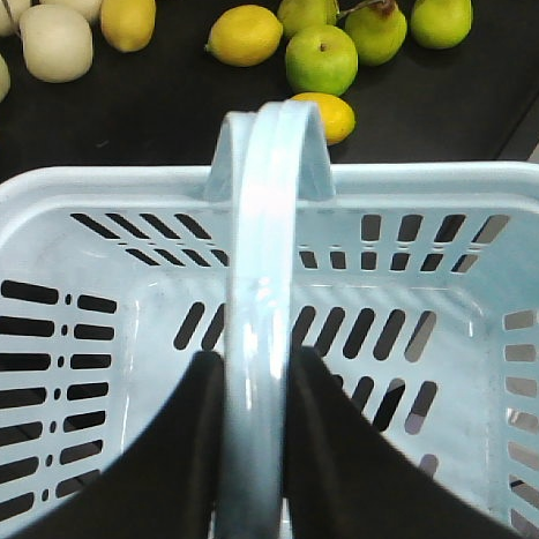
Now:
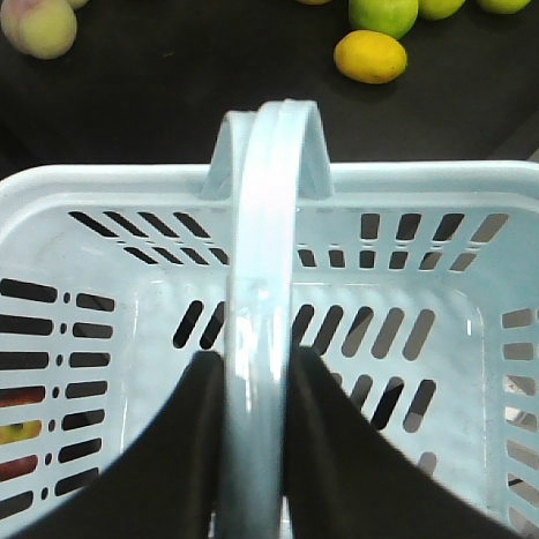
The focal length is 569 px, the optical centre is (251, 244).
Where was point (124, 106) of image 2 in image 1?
hidden
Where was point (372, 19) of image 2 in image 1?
[312, 80]
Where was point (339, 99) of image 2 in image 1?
hidden
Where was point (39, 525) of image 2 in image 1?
on the gripper
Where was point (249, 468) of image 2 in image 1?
moved
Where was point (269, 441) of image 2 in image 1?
moved
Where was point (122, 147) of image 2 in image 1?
hidden
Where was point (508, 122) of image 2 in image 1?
hidden
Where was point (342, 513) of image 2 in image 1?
on the gripper
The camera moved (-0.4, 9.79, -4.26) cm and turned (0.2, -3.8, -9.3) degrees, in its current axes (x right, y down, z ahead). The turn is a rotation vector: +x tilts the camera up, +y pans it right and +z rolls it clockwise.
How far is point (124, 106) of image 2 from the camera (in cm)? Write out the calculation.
Match in image 1: hidden, so can't triangulate
Depth by eye ≈ 65.8 cm
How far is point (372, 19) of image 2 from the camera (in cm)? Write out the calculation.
Match in image 1: (312, 80)
Lens distortion: small
Corrected for the turn = (312, 80) rotated by (-0.2, 3.8, 9.3) degrees = (376, 96)
Disparity in y = 96 - 19 = 77 px
Pixels from centre = 96 - 244 = -148 px
Depth = (focal length * move down - pixels from centre * move ahead) / disparity = (569 * 9.79 - (-148) * (-4.26)) / 77 = (5570.51 - 630.48) / 77 = 4940.03 / 77 = 64.2 cm
